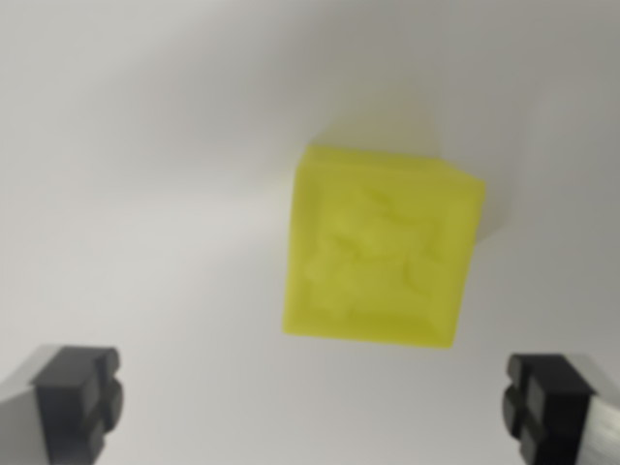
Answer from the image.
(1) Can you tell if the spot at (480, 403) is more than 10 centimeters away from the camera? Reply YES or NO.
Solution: YES
